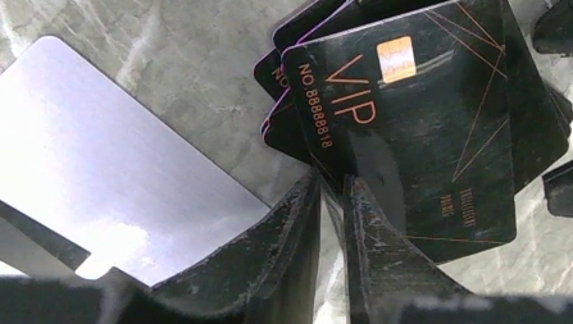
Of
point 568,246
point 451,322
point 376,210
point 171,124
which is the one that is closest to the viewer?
point 451,322

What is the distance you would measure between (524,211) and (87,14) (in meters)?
0.147

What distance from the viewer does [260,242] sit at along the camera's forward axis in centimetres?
9.6

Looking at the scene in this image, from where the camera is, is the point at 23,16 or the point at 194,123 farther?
the point at 194,123

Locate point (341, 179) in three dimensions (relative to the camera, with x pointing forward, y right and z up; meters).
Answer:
(0.148, 0.015, -0.005)

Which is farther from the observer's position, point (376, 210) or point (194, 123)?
point (194, 123)

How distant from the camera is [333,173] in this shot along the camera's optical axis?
147mm

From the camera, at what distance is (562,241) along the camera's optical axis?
0.196 m

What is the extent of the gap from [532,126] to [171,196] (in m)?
0.106

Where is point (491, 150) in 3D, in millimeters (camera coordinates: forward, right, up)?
(154, 59, 3)

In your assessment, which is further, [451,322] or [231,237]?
[231,237]

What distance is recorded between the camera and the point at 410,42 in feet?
0.427

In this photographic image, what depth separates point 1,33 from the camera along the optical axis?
0.117m

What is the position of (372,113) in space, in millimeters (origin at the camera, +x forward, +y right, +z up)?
(139, 22, 12)

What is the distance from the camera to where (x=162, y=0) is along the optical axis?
0.399ft

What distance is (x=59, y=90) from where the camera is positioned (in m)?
0.124

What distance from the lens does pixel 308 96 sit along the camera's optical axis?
0.134m

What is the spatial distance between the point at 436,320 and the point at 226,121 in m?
0.111

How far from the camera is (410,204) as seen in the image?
0.518ft

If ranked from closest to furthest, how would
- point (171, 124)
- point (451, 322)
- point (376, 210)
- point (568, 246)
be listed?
1. point (451, 322)
2. point (376, 210)
3. point (171, 124)
4. point (568, 246)

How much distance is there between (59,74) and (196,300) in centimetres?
7.3
